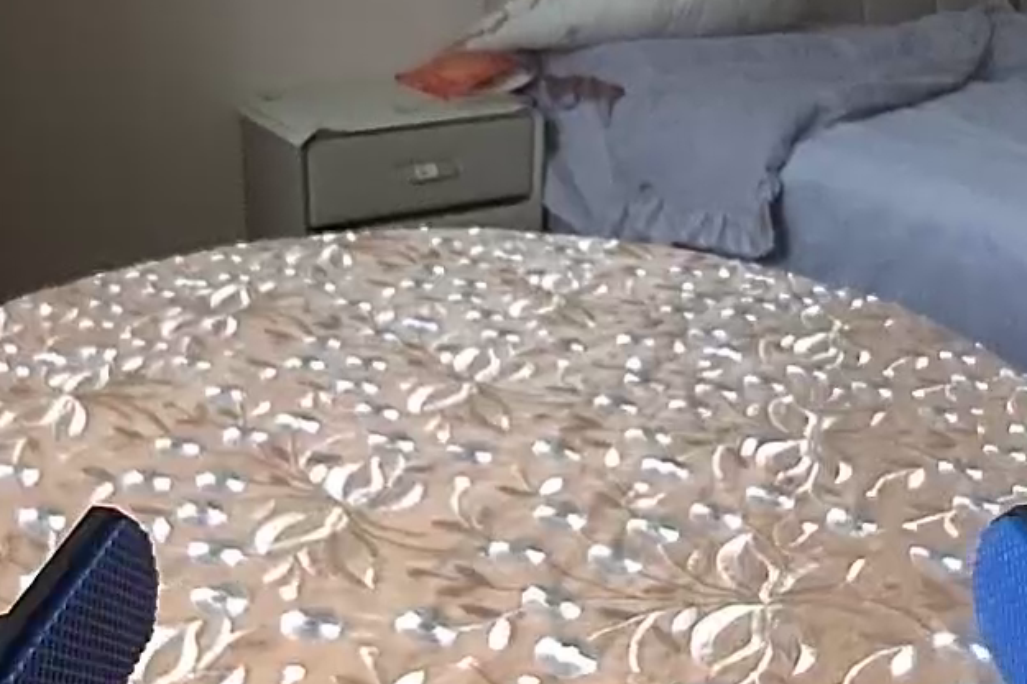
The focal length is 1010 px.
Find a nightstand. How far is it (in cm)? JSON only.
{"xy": [337, 152], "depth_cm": 167.1}
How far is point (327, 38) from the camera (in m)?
1.961
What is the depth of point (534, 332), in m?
0.671
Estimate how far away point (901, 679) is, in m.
0.360
